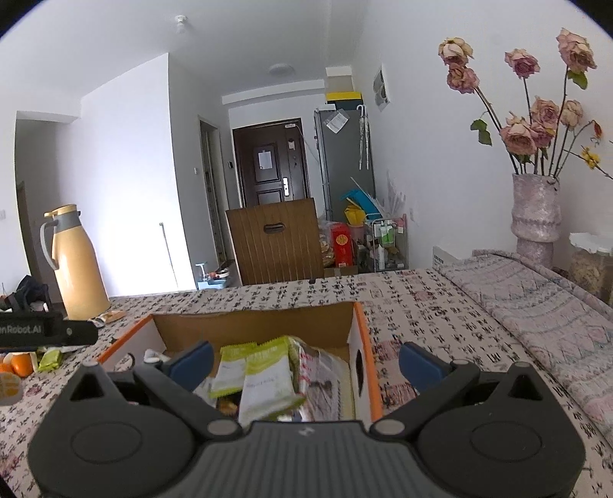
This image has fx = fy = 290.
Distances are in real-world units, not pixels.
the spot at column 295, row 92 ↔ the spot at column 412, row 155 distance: 323 centimeters
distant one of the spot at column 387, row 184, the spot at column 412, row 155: the spot at column 387, row 184
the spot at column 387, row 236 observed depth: 190 centimeters
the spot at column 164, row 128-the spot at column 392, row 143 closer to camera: the spot at column 392, row 143
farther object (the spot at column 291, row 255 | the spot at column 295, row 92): the spot at column 295, row 92
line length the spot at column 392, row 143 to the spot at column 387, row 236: 78 centimeters
